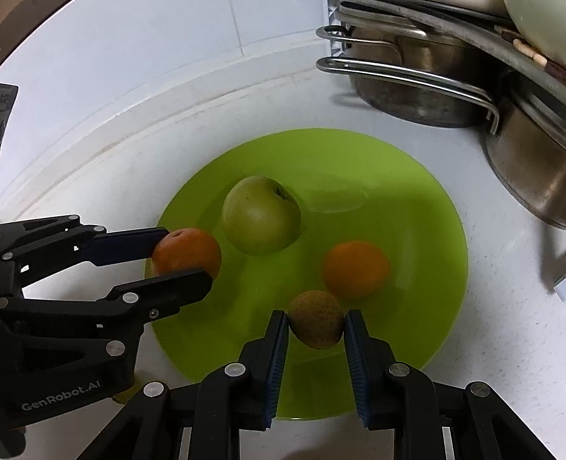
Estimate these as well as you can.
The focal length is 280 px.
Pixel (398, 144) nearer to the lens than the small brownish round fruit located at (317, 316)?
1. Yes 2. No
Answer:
2
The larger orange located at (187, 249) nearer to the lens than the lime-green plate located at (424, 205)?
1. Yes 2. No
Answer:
1
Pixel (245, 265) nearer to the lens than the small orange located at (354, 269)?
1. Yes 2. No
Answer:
2
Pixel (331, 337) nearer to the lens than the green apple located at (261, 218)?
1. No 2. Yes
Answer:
2
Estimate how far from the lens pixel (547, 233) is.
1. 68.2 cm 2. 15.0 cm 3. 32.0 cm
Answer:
2
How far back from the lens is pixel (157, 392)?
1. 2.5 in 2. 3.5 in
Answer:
1
